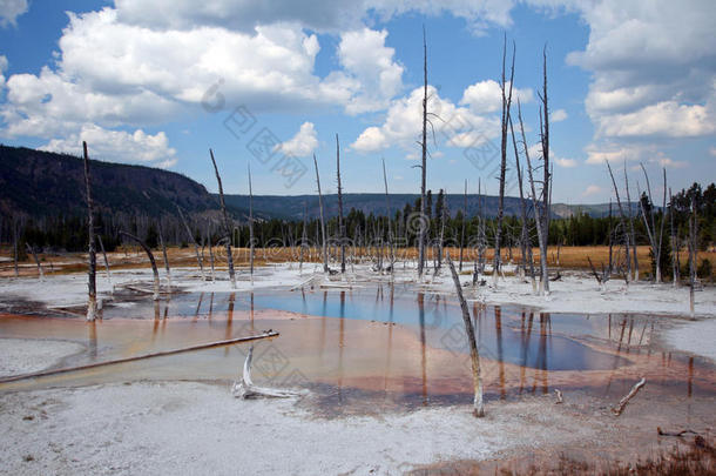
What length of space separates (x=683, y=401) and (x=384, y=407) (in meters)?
6.28

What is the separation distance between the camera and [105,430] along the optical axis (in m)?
8.09

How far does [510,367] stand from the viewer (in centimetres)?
1289

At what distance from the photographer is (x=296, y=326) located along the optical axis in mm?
19000

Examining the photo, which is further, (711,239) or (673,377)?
(711,239)

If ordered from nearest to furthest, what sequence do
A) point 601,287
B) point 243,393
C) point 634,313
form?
1. point 243,393
2. point 634,313
3. point 601,287

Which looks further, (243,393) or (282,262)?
(282,262)

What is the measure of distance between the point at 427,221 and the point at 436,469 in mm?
38807

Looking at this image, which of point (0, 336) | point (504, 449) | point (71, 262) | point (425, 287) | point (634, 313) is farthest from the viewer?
point (71, 262)

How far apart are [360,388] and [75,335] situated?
1112 centimetres

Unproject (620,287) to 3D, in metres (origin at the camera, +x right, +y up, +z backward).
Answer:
(15.95, -3.00, -28.95)

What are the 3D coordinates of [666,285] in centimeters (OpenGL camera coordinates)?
(1952, -297, -3017)

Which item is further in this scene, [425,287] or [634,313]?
[425,287]

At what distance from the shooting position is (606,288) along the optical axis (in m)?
27.9

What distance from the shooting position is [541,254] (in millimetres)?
24719

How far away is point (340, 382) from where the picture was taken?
1144 cm

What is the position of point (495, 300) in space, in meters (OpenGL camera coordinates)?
(7.31, -3.30, -25.23)

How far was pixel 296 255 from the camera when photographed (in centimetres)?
7638

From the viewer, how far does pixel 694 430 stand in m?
8.36

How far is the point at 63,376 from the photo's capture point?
11.3m

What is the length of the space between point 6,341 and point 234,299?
12.7m

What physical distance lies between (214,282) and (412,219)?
4769cm

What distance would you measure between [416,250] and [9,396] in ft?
226
